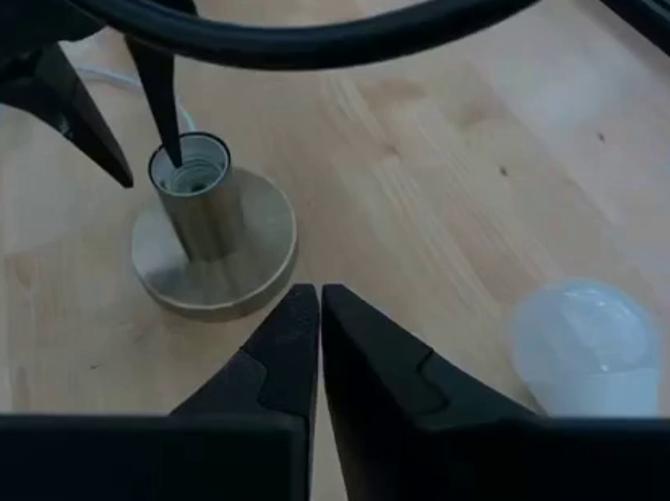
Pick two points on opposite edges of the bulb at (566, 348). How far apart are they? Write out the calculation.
True span ≈ 7.3 cm
Endpoints: (510, 348), (659, 348)
Span in pixels = 659 - 510 = 149 px
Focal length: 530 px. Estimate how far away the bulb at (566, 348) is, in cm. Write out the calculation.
Distance = focal length × true span / span in pixels = 530 × 7.3 / 149 = 26.0 cm
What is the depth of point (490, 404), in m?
0.06
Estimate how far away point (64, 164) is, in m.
0.37
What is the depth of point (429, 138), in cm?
34.8
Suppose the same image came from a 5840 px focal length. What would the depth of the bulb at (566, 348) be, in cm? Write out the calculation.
Distance = focal length × true span / span in pixels = 5840 × 7.3 / 149 = 286.1 cm
